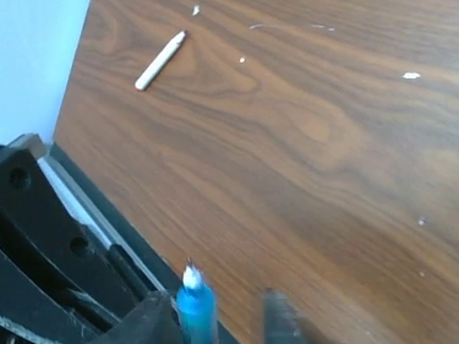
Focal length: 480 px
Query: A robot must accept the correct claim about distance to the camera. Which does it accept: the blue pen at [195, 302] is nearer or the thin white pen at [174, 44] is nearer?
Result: The blue pen is nearer.
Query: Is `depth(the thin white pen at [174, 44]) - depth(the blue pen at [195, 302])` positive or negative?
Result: Positive.
